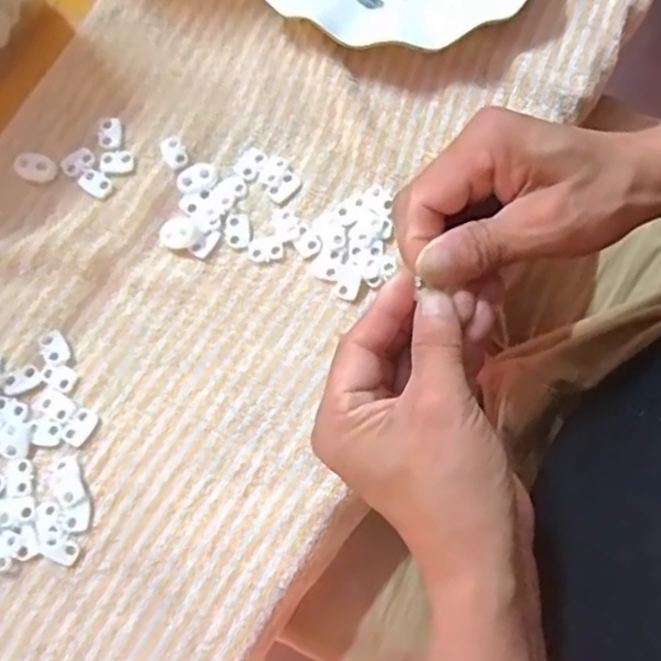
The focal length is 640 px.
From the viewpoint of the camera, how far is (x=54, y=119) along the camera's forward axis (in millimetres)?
387

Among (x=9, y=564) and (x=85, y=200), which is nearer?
(x=9, y=564)

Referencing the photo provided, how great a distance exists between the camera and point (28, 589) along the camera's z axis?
32.6 centimetres

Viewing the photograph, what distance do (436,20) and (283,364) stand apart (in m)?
0.215

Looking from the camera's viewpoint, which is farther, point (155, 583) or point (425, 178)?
point (155, 583)

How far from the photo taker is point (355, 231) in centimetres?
35.2

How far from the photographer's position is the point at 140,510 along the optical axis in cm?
32.8

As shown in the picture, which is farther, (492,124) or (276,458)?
(276,458)

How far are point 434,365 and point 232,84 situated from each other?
223mm

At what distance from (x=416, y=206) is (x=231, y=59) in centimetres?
17.5

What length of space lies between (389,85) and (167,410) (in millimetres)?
220

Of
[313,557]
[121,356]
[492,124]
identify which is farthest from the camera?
[121,356]

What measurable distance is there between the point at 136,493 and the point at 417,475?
0.157 meters

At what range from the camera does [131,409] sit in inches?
13.50

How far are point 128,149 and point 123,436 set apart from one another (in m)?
0.161

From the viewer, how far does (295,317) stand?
0.347m

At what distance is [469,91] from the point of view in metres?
0.370

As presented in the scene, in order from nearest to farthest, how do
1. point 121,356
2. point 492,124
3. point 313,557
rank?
point 492,124
point 313,557
point 121,356

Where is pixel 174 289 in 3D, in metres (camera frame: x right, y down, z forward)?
(-0.082, -0.021, 0.356)

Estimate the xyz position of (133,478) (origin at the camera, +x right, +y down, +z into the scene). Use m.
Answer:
(-0.098, 0.074, 0.332)

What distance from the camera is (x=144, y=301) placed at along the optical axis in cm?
35.7

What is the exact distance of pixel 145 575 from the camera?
0.320 metres

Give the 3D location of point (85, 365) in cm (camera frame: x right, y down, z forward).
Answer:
(-12.6, 1.9, 35.1)
